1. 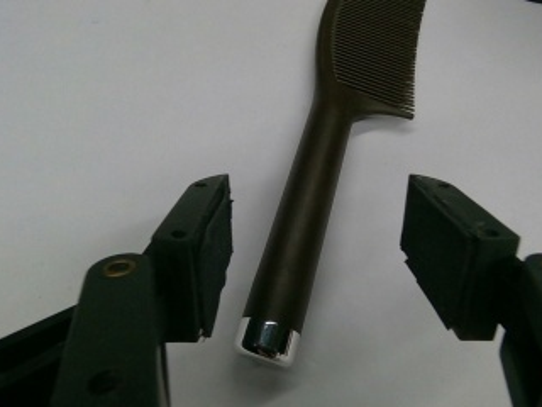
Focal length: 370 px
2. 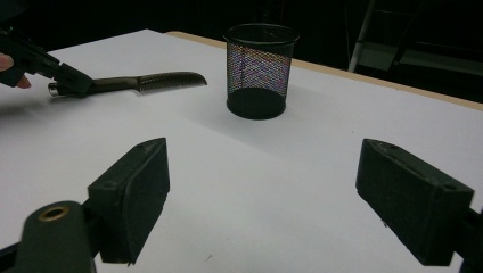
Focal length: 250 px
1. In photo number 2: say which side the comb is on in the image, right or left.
left
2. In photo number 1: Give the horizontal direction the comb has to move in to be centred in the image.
left
